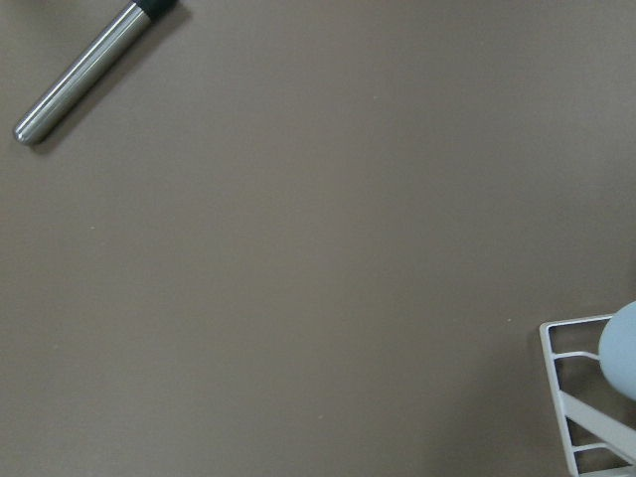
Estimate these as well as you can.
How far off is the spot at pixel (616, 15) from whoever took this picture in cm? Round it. 42 cm
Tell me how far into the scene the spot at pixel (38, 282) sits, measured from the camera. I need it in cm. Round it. 43 cm
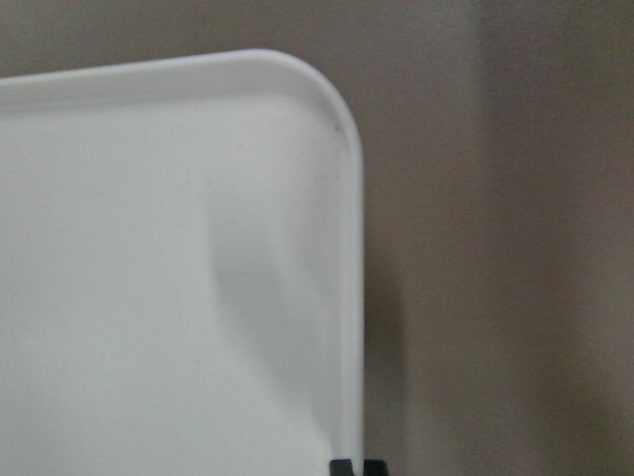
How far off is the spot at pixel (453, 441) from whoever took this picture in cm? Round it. 28 cm
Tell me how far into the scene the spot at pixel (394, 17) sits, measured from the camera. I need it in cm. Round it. 25 cm
